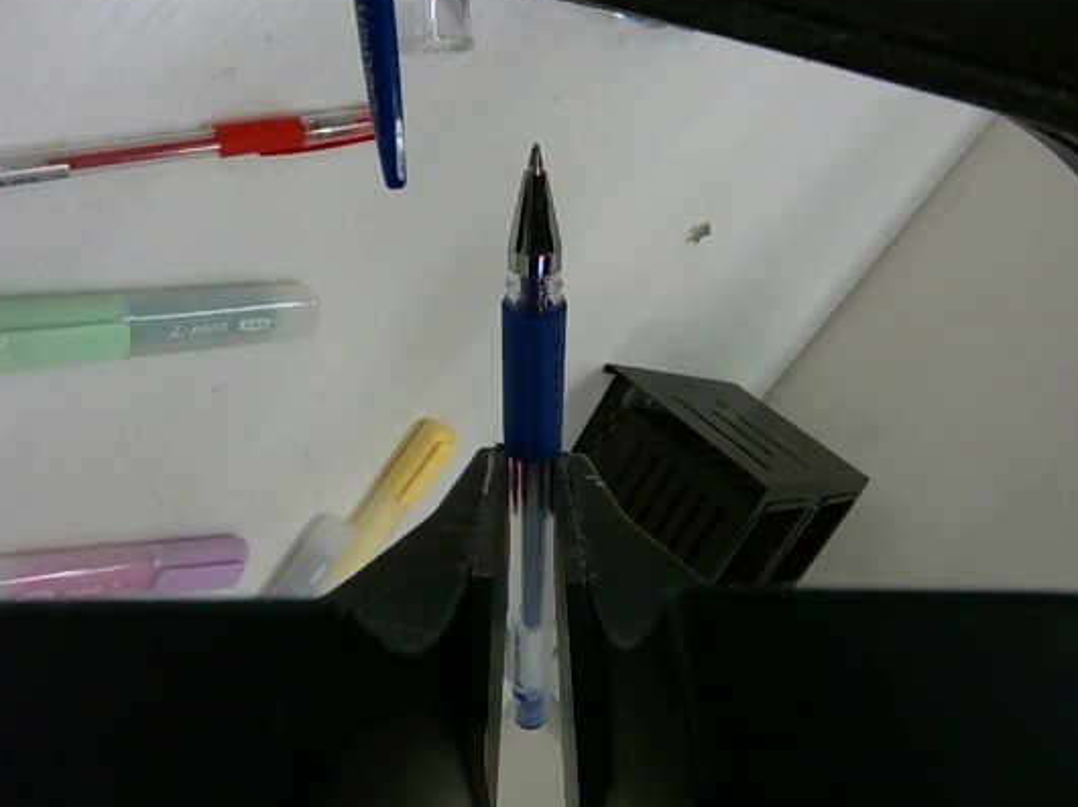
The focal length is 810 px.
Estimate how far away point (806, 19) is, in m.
0.08
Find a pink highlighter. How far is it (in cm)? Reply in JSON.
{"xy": [204, 564], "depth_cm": 35.2}
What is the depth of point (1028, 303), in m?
0.64
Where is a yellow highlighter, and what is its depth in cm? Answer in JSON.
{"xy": [430, 446], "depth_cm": 41.5}
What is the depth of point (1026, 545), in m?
0.58
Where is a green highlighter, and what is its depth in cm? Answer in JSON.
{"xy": [15, 334], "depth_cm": 24.2}
